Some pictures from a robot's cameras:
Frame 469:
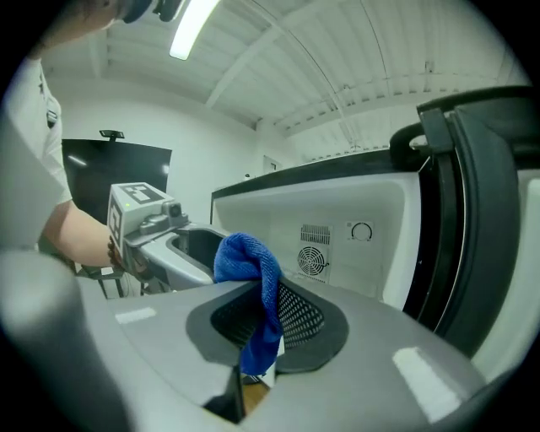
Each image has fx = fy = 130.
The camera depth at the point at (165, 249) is 10.1 cm.
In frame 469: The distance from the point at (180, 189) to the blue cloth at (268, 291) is 174.3 cm.
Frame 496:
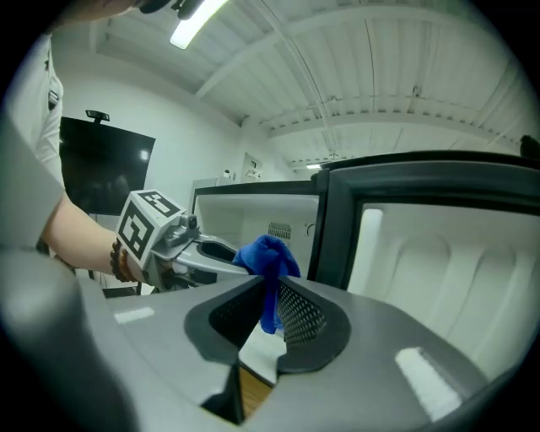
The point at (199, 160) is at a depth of 160.3 cm.
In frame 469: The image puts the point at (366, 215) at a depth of 24.7 cm.
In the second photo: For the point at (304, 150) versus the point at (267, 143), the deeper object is the point at (304, 150).
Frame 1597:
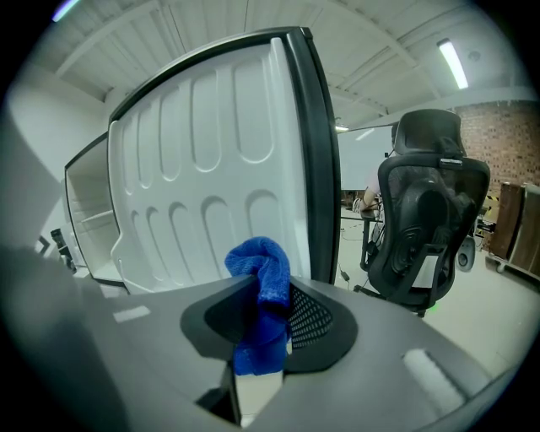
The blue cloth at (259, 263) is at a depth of 10.4 cm.
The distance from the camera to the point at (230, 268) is 10.9 cm.
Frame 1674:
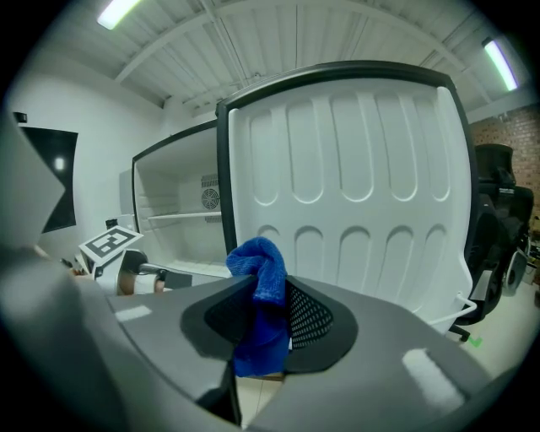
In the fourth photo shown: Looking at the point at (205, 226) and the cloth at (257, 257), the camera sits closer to the cloth at (257, 257).
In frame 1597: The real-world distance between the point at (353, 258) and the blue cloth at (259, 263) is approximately 204.5 cm.
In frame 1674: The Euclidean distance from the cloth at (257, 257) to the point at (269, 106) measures 20.4 cm.
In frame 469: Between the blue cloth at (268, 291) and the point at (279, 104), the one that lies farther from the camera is the point at (279, 104).
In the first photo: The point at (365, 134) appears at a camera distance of 203.7 cm.
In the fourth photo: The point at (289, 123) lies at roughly 15.2 cm from the camera.
